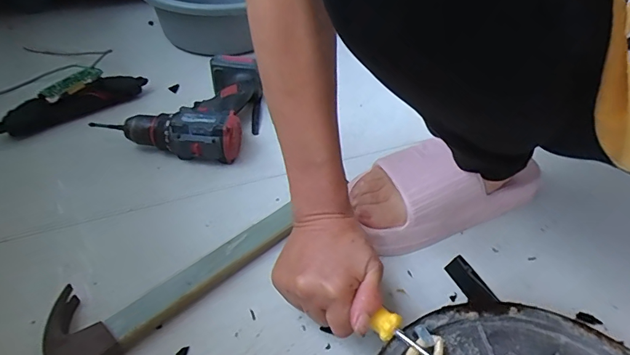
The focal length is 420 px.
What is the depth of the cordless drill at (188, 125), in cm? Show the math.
Edge pixels: (89, 125), (255, 59)
Physical span ≈ 24.9 cm
Apparent span = √((255 - 89)² + (125 - 59)²) = 179 px
Distance from the camera = focal length · physical span / apparent span = 420 · 24.9 / 179 = 58.4 cm
